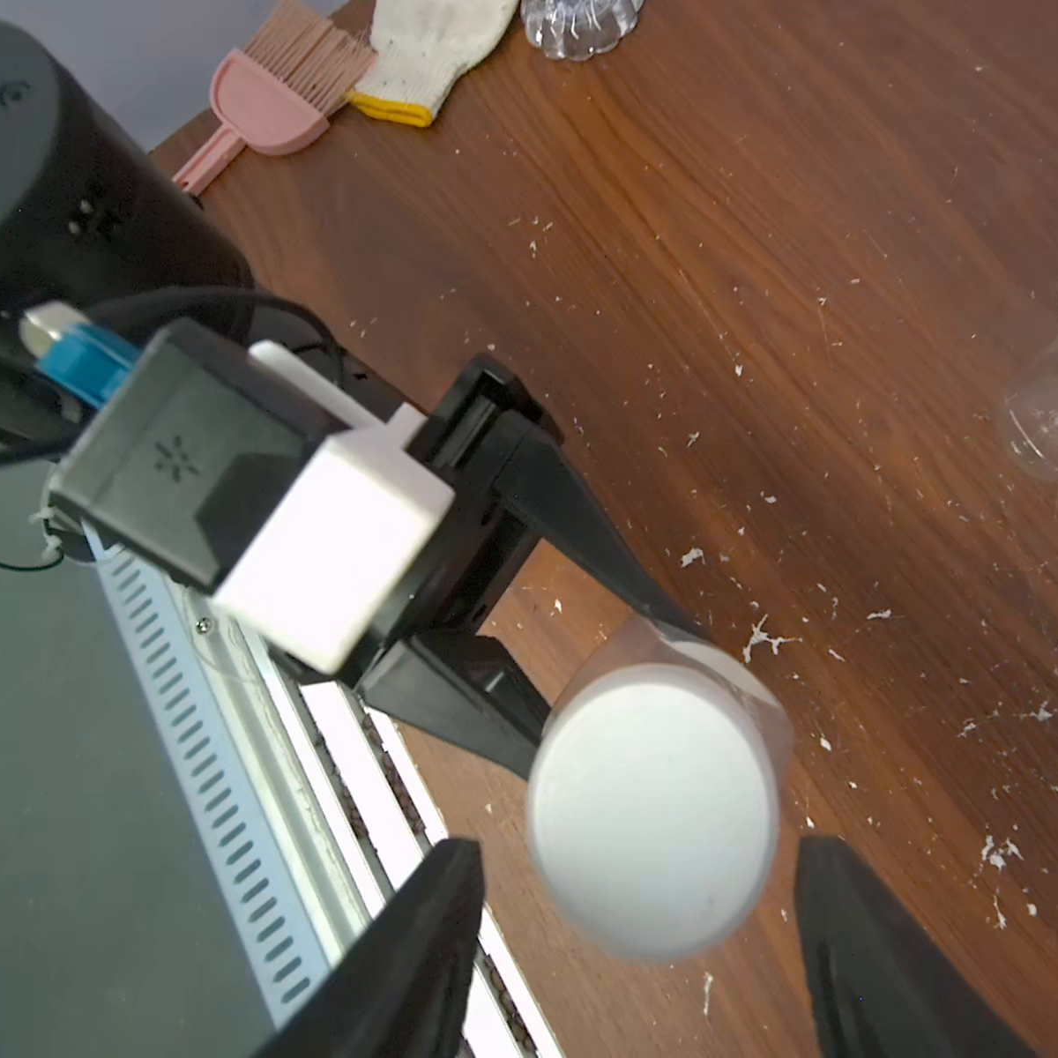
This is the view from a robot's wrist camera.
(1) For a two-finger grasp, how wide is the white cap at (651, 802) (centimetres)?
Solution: 3.7
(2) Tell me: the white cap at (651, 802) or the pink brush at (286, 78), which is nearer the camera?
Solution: white cap
